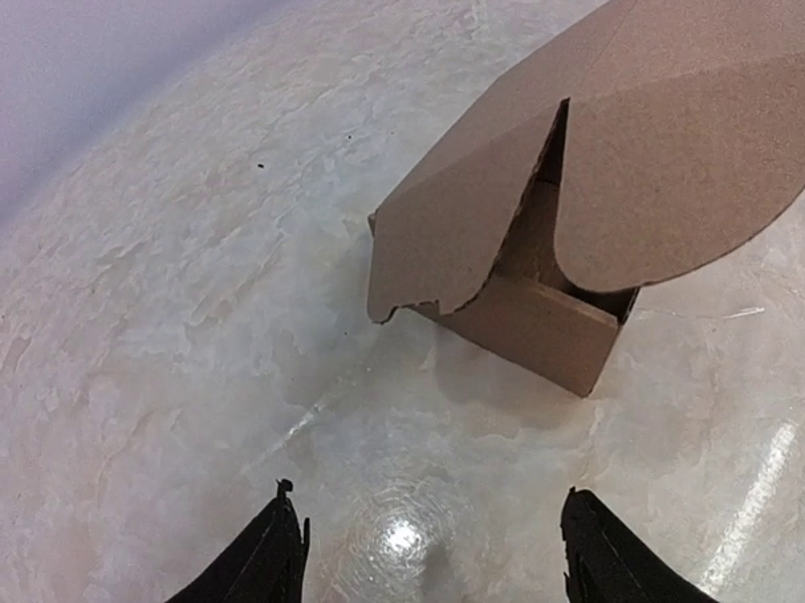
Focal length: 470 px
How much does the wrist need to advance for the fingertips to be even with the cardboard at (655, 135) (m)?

0.013 metres

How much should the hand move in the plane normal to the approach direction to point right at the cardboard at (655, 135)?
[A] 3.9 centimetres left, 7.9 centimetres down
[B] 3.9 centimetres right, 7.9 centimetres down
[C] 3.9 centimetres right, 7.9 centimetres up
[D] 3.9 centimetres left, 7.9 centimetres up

C

